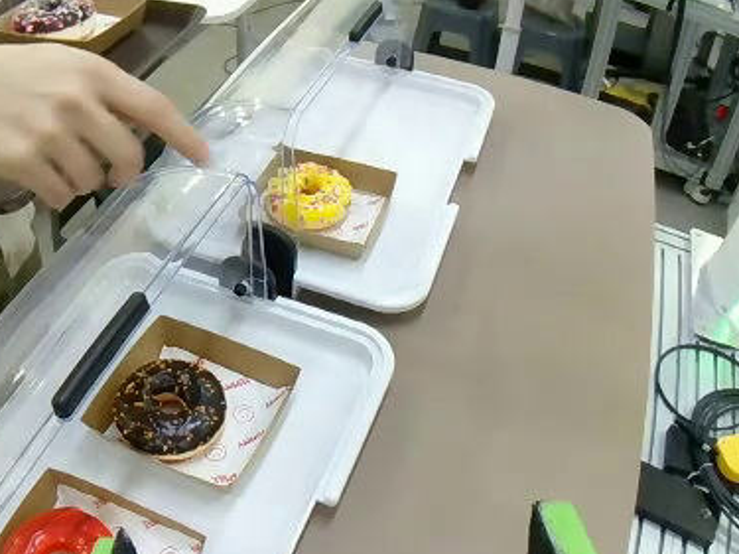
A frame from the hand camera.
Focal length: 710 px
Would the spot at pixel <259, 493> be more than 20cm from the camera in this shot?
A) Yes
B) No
A
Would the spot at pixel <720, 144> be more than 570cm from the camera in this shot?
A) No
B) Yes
A
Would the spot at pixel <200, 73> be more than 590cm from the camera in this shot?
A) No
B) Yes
A
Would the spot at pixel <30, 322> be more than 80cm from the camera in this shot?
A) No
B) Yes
A
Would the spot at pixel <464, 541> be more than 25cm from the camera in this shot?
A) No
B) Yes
B
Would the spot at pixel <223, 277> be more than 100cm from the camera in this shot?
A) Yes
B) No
B
